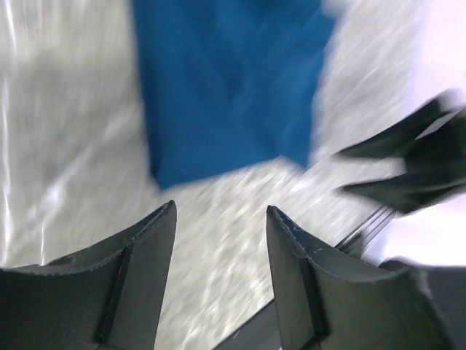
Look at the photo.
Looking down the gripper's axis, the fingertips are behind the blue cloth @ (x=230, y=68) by 16cm.
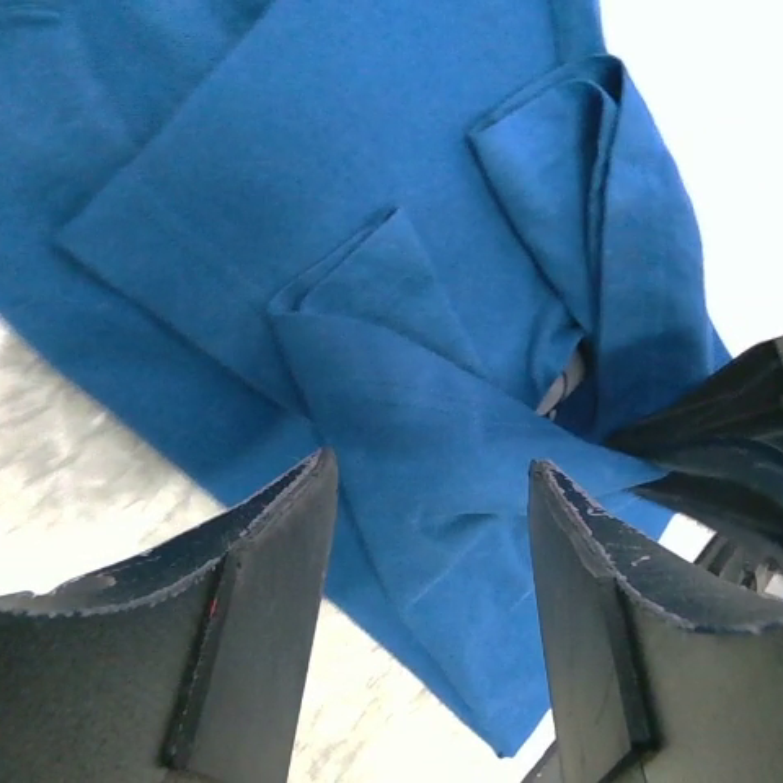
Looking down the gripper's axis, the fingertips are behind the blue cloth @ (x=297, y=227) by 8cm.
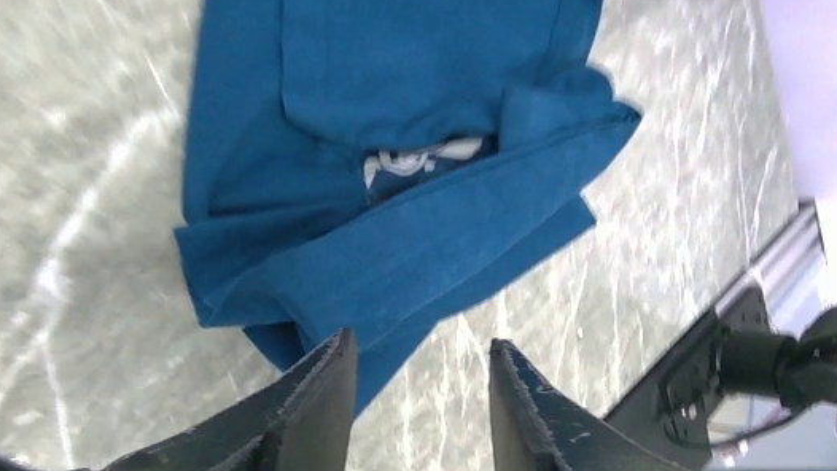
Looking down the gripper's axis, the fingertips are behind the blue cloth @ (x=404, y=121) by 20cm.
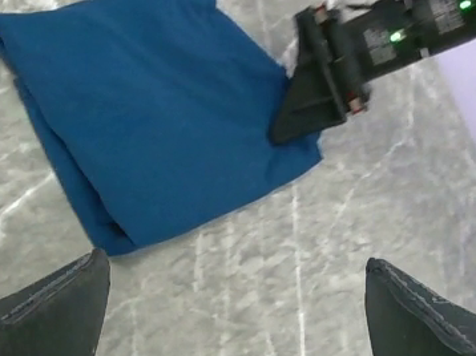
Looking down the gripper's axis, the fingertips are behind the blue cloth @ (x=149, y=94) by 27cm.
